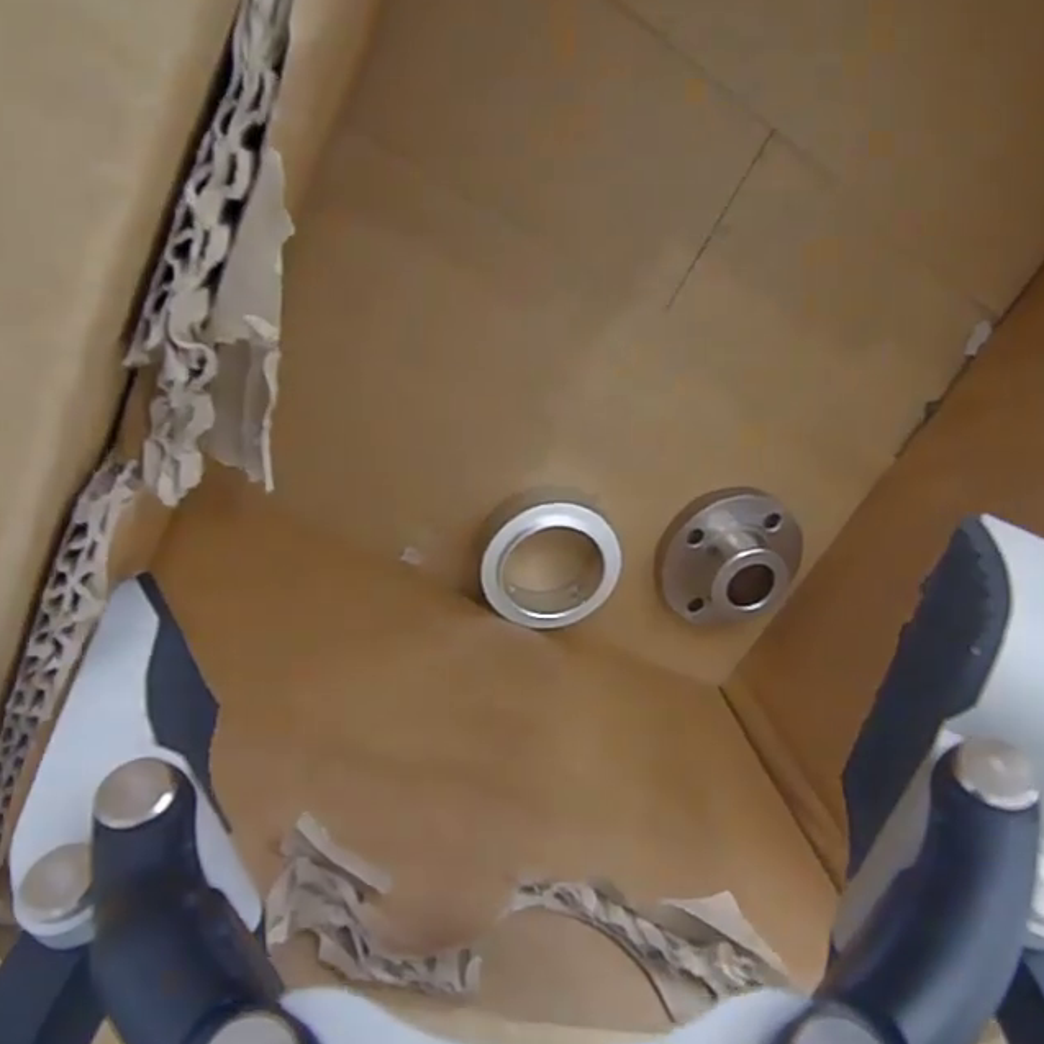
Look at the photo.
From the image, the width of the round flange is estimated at 5.6 cm.
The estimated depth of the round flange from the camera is 28.2 cm.
